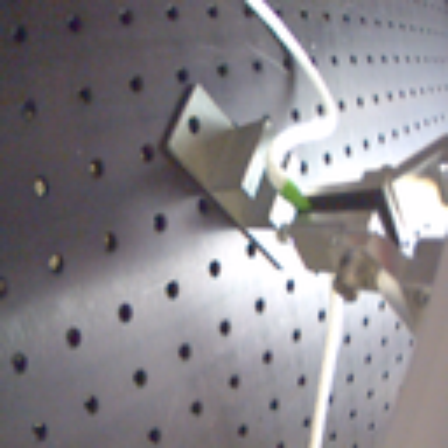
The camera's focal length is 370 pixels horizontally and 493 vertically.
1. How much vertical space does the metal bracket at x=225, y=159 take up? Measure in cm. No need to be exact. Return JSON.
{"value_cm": 3}
